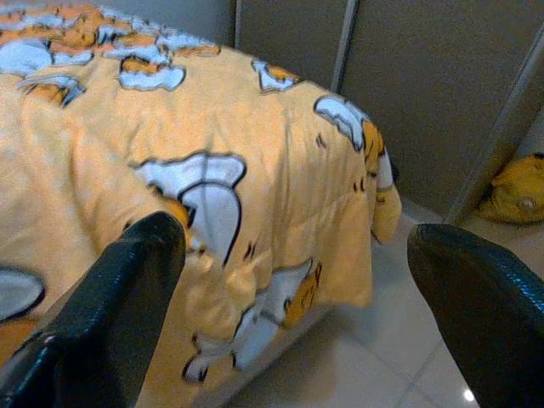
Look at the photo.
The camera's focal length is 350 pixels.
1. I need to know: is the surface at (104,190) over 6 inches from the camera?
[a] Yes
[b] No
a
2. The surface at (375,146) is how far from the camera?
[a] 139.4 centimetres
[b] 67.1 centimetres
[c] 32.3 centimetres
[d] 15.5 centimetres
b
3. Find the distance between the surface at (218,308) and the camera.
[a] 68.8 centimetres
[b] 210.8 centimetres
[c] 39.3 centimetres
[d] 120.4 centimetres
c
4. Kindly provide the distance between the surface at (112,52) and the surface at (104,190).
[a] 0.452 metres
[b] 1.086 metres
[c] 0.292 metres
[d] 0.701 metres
a
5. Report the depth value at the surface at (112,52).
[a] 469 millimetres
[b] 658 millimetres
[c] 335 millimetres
b
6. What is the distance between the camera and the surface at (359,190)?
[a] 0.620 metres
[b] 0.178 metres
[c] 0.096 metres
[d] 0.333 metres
a
